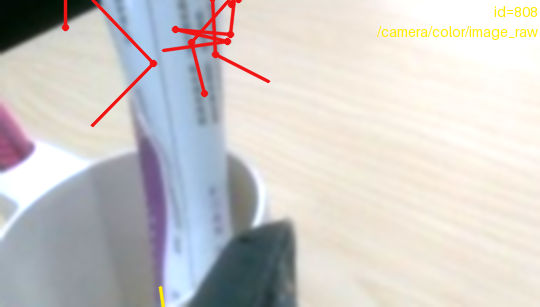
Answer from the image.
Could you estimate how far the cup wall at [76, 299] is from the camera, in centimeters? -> 20.5 centimetres
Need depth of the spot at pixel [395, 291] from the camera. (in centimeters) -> 25.6 centimetres
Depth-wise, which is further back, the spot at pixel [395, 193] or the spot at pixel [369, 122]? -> the spot at pixel [369, 122]
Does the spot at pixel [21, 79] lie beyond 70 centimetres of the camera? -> no
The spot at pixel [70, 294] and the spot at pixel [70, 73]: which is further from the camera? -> the spot at pixel [70, 73]
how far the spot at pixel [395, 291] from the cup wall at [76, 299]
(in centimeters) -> 12.5 centimetres
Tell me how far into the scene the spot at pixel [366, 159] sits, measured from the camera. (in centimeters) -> 33.7 centimetres
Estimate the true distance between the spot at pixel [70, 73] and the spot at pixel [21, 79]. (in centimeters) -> 4.0 centimetres
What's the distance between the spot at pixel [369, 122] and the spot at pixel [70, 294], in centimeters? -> 21.1 centimetres
